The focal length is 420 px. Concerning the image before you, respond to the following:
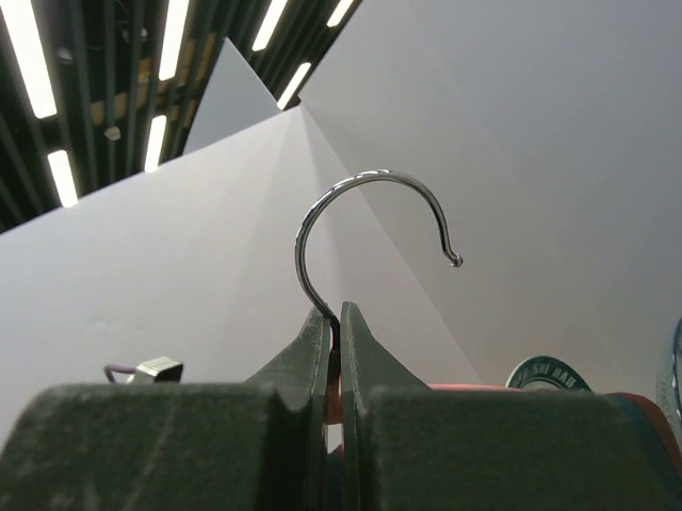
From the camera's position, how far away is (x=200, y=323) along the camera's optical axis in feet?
2.794

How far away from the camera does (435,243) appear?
3.267ft

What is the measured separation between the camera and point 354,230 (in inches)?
41.57

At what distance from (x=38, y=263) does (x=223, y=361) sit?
38.5cm

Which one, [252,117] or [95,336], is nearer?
[95,336]

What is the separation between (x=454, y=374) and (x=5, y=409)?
3.104 feet

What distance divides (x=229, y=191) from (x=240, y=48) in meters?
2.498

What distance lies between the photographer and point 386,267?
1071 mm

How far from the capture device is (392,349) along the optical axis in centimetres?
102.6

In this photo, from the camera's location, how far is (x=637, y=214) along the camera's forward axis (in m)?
0.653

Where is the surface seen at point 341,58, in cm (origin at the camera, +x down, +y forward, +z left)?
(-44.7, 92.1, 0.0)

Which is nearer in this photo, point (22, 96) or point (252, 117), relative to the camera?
point (252, 117)

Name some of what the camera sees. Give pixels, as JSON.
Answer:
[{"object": "metal hook", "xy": [366, 176]}]

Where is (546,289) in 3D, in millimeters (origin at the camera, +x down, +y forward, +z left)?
(58, 840, -413)

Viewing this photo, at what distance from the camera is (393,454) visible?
3.3cm

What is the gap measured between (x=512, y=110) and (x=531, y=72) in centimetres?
6.6

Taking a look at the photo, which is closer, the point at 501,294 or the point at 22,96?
the point at 501,294

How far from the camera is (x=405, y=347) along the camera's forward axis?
1044 millimetres
